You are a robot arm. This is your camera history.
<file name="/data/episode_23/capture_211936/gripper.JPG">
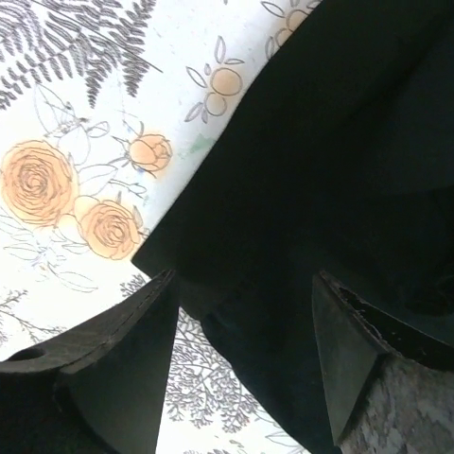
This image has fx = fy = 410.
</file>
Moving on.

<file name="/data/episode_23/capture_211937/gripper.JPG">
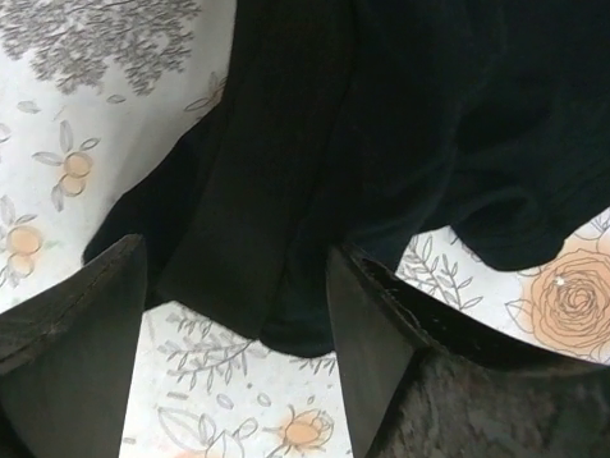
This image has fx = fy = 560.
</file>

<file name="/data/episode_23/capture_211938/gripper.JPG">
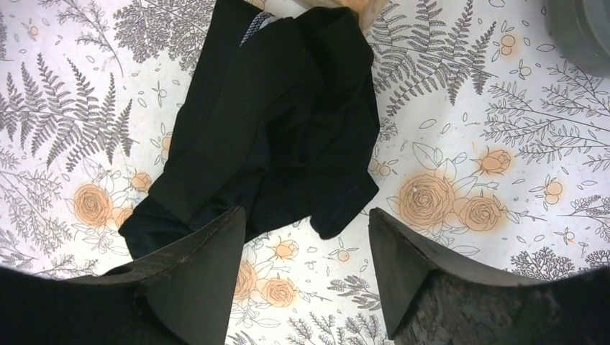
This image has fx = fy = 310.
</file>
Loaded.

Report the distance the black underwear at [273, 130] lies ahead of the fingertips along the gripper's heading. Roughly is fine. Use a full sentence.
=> For the fingertips to be even with the black underwear at [273, 130], the arm must advance 7 cm.
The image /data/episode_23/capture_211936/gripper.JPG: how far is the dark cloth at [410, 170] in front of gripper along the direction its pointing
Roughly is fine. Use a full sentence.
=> Measured along the approach axis, the fingertips are short of the dark cloth at [410, 170] by 3 cm.
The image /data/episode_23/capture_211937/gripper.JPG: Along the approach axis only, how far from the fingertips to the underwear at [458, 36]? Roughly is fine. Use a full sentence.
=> The approach depth from the fingertips to the underwear at [458, 36] is about 6 cm.
